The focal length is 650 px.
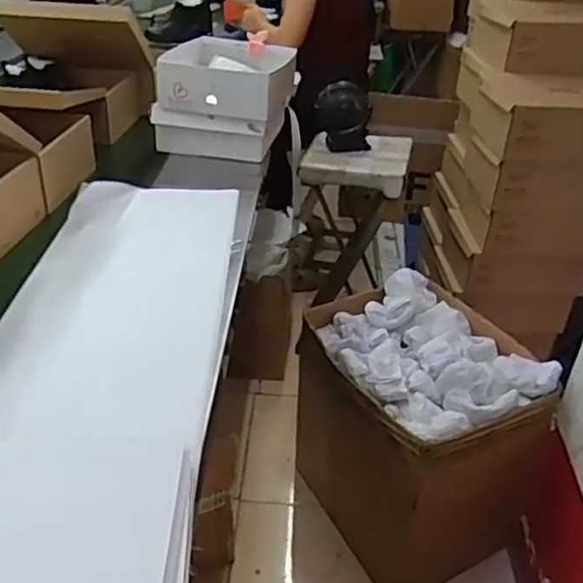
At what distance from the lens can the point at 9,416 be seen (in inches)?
30.13

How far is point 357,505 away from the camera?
55.06 inches

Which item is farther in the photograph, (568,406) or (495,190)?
(495,190)

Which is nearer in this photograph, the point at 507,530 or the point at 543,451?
the point at 543,451

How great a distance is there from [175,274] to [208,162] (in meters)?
0.483

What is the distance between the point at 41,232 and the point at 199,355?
53.0 centimetres

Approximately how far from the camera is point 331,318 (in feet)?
4.685

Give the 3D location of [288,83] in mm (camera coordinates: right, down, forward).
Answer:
(-6, -508, 1579)

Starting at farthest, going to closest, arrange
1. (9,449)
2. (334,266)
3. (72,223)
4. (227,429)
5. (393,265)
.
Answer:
(393,265) → (334,266) → (227,429) → (72,223) → (9,449)

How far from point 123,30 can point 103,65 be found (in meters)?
0.129

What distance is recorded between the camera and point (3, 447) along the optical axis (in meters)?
0.725

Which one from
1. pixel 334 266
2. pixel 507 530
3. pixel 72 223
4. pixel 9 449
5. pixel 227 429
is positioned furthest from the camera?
pixel 334 266

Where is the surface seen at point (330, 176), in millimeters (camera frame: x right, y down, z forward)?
(103, -307, 1717)

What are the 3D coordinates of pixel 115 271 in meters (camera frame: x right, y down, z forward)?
(-0.291, -0.033, 1.071)

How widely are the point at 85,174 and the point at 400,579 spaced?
3.536 feet

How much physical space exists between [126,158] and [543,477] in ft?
3.758

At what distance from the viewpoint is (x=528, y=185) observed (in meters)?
1.456

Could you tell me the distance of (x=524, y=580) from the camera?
1.379 metres

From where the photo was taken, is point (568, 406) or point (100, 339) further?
point (568, 406)

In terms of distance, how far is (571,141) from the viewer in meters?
1.366

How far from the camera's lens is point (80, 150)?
4.459ft

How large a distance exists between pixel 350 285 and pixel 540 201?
2.126 feet

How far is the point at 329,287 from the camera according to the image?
206.7 cm
